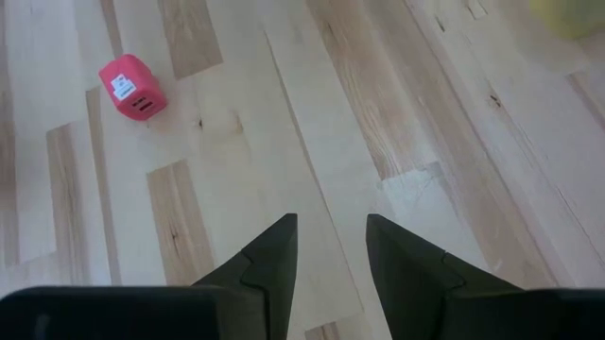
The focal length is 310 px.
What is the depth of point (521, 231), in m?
0.21
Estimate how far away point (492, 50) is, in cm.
24.0
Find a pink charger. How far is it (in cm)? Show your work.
Pixel: (130, 83)
Edge pixels: (113, 99), (154, 76)
Size in the image = sqrt((154 - 113)^2 + (99 - 76)^2) = 47 px
Actual size: about 3.9 cm
Depth = focal length * actual size / size in the image = 310 * 3.9 / 47 = 25.7 cm
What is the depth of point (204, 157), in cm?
25.3
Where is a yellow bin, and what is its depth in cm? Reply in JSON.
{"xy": [574, 17], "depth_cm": 23.0}
